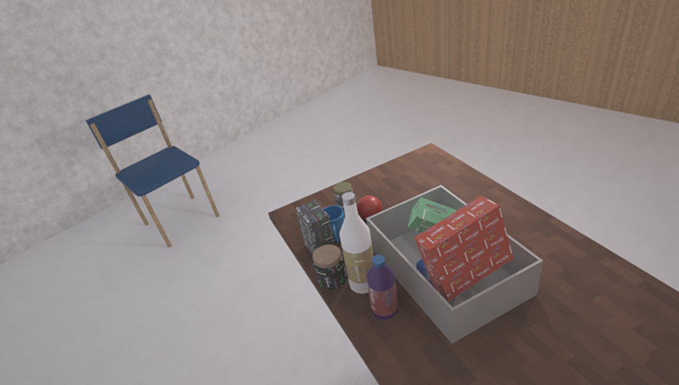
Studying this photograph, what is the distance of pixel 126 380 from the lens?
6.732 feet

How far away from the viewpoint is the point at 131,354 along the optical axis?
7.128 ft

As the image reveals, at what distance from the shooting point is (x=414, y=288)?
1060mm

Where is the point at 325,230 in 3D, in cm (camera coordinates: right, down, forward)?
(-4.0, 10.9, 120.6)

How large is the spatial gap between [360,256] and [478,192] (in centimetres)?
56.4

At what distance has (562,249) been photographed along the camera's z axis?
115.2 centimetres

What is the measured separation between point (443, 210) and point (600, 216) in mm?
1848

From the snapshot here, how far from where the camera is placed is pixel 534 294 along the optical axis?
3.424 feet

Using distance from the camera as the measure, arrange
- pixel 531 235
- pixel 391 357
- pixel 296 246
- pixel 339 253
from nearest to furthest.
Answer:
pixel 391 357
pixel 339 253
pixel 531 235
pixel 296 246

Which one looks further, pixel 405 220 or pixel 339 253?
pixel 405 220

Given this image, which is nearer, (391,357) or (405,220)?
(391,357)

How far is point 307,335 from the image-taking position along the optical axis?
82.81 inches

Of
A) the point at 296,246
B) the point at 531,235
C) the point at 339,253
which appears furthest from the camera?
the point at 296,246

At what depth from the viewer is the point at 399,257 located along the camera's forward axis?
1074 mm

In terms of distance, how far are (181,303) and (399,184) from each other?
1575 millimetres

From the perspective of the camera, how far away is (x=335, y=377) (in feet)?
6.243

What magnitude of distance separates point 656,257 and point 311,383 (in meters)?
1.855

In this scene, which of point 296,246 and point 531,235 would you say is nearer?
point 531,235

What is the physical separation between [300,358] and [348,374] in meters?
0.249

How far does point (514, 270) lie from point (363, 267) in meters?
0.388

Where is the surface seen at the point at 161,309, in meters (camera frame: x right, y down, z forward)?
(-1.010, 0.661, 2.391)

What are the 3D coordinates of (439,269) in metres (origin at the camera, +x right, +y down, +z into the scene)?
(0.219, 0.168, 0.926)

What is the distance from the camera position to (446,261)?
0.925 meters
